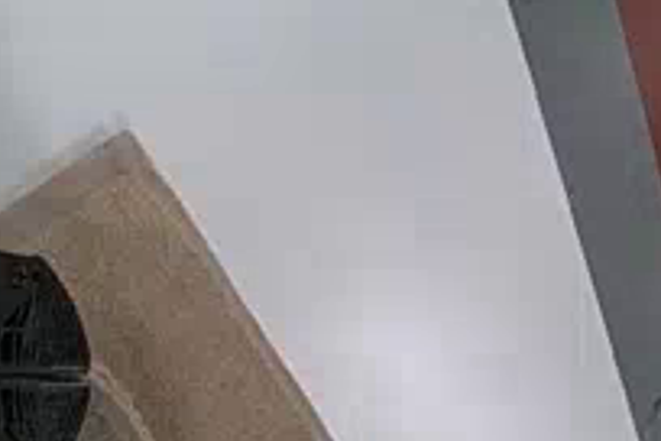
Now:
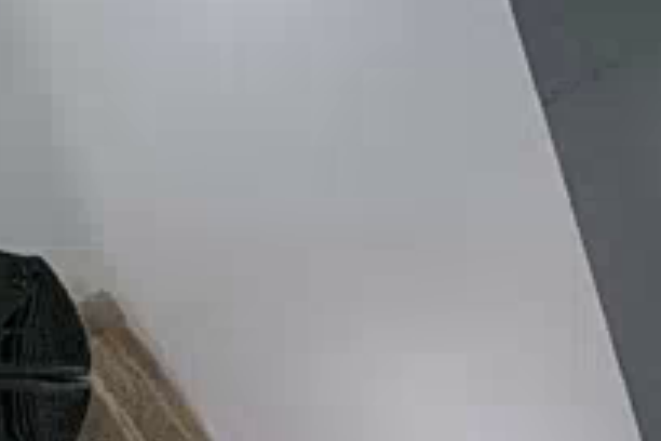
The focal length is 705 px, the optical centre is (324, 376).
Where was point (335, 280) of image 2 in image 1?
[329, 91]
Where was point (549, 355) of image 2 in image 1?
[508, 177]
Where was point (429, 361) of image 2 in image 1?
[409, 172]
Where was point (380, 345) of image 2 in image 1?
[369, 153]
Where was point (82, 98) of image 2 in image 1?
out of view
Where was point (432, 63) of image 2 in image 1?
out of view
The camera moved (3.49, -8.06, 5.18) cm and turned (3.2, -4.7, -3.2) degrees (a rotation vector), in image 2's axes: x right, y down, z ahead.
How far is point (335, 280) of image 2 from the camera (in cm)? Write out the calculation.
Same point in image 1: (329, 91)
Lens distortion: small
Corrected for the turn = (329, 91) rotated by (-3.2, 4.7, 3.2) degrees = (401, 137)
Shift in y = 137 - 280 = -143 px
Pixels from centre = 137 - 376 = -239 px
Depth = (focal length * move down - pixels from centre * move ahead) / shift = (705 * (-8.06) - (-239) * 5.18) / (-143) = (-5682.3 - (-1238.02)) / (-143) = -4444.28 / (-143) = 31.1 cm
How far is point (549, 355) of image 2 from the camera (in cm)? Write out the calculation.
Same point in image 1: (508, 177)
Lens distortion: small
Corrected for the turn = (508, 177) rotated by (-3.2, 4.7, 3.2) degrees = (578, 227)
Shift in y = 227 - 355 = -128 px
Pixels from centre = 227 - 376 = -149 px
Depth = (focal length * move down - pixels from centre * move ahead) / shift = (705 * (-8.06) - (-149) * 5.18) / (-128) = (-5682.3 - (-771.82)) / (-128) = -4910.48 / (-128) = 38.4 cm
